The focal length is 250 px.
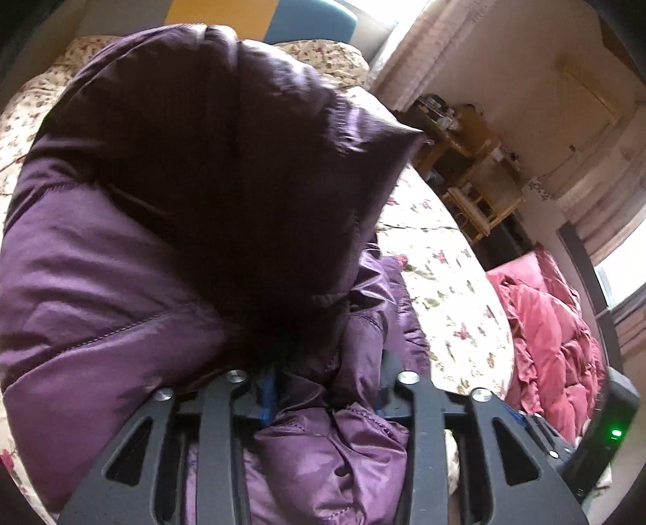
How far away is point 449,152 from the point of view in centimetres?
133.9

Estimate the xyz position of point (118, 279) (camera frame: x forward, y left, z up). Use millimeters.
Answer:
(64, 71, -3)

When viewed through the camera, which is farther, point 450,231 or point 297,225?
point 450,231

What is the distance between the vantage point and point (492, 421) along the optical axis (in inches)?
2.02

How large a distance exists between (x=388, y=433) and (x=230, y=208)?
94 mm

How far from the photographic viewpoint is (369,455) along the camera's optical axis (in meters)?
0.07

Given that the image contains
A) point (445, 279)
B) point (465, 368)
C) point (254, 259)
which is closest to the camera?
point (254, 259)

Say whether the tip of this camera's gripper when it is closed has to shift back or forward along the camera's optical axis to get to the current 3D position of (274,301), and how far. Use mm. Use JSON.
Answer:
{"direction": "back", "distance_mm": 34}

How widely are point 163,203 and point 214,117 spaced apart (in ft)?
0.12

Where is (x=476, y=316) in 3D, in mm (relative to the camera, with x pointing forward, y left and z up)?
(317, -229, -69)

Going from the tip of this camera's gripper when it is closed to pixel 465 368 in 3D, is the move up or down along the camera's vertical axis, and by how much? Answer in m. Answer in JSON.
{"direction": "down", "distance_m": 0.083}

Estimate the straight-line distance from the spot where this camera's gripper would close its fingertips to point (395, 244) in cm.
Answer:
24.2

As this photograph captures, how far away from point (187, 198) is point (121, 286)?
0.04 metres

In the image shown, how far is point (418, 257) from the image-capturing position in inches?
13.72

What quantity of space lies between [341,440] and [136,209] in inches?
4.48

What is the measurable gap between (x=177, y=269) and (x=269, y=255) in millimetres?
36

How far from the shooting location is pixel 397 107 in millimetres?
1115

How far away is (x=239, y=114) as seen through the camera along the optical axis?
0.198 ft

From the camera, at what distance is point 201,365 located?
0.08 meters

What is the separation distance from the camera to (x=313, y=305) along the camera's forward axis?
95 mm

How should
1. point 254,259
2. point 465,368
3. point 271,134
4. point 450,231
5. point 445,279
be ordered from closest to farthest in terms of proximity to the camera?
point 271,134
point 254,259
point 465,368
point 445,279
point 450,231

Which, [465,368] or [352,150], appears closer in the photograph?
[352,150]

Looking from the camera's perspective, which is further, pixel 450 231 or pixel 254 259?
pixel 450 231

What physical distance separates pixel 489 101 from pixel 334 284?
2436 millimetres

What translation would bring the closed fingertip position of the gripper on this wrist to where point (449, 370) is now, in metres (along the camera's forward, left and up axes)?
(0.103, -0.141, -0.077)

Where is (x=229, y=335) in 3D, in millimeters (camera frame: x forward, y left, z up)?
(91, 37, -26)

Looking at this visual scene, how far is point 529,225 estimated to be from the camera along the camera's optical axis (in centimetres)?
174.3
